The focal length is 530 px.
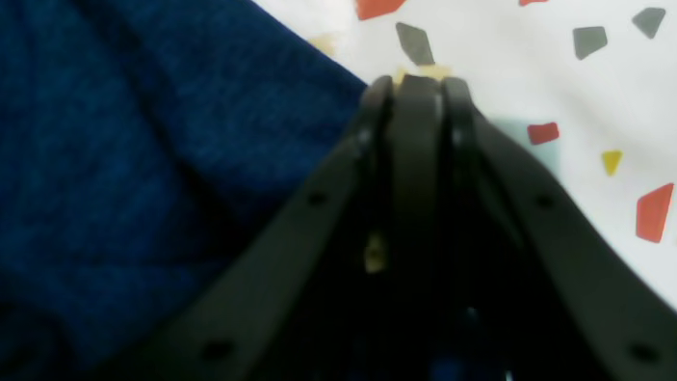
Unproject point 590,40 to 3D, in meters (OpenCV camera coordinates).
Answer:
(0.055, -0.033, 0.107)

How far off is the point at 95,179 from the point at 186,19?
0.04 m

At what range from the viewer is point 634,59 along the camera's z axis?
10.8 centimetres

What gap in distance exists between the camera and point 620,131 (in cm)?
11.1

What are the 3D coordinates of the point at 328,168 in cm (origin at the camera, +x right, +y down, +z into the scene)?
(-0.1, -0.4, 9.1)

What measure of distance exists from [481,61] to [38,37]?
0.299ft

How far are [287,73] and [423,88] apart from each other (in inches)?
1.14

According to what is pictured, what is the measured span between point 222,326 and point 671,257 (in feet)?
0.35

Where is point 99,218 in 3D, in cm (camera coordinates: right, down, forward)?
(-5.0, 0.6, 12.3)

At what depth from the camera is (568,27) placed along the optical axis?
10.7cm

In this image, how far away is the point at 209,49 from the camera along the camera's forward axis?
11.5cm

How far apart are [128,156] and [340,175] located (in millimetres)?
54

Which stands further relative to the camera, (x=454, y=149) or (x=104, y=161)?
(x=104, y=161)

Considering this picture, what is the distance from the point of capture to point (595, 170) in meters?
0.11

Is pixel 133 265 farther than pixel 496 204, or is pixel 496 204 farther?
pixel 133 265

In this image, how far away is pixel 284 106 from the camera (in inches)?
4.56

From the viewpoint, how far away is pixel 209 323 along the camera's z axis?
0.07 meters

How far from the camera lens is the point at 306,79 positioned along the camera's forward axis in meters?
0.11

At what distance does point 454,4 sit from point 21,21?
0.09 metres

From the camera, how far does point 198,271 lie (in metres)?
0.12

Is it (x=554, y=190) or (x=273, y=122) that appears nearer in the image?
(x=554, y=190)
